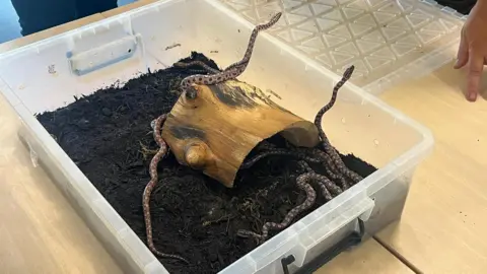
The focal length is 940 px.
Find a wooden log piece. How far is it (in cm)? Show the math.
Position in the image: (229, 127)
Endpoints: (162, 135), (308, 121)
Span in the image = √((308 - 162)² + (135 - 121)²) = 147 px
Actual span ≈ 20.0 cm
Distance from the camera = focal length × actual span / span in the image = 940 × 20.0 / 147 = 127.9 cm
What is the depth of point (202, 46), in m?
1.606
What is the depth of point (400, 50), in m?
1.593
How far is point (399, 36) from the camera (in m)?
1.632
